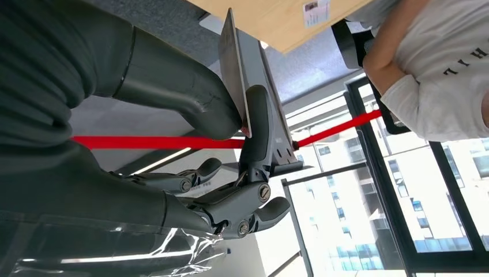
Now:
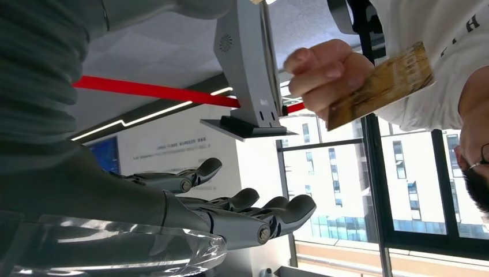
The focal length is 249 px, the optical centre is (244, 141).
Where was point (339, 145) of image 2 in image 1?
[340, 172]
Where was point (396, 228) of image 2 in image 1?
[417, 250]
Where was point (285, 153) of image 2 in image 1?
[290, 186]
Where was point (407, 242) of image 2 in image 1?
[431, 264]
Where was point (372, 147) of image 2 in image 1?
[376, 167]
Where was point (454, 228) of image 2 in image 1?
[479, 241]
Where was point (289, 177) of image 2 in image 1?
[297, 210]
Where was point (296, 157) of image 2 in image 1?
[299, 189]
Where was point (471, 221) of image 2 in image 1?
out of view
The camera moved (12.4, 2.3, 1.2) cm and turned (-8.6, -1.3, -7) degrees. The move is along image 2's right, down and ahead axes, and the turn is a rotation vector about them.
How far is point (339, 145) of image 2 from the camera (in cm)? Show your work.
Match in image 1: (340, 172)
Lens distortion: small
Without the rotation = (340, 172) rotated by (8.6, 1.3, 7) degrees = (343, 146)
Shift in x = 343 - 339 = 4 px, too small to triangulate
Depth ≈ 366.2 cm
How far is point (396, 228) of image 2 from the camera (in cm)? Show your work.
Match in image 1: (417, 250)
Lens distortion: small
Without the rotation = (417, 250) rotated by (8.6, 1.3, 7) degrees = (403, 229)
Shift in x = 403 - 396 = 7 px, too small to triangulate
Depth ≈ 313.5 cm
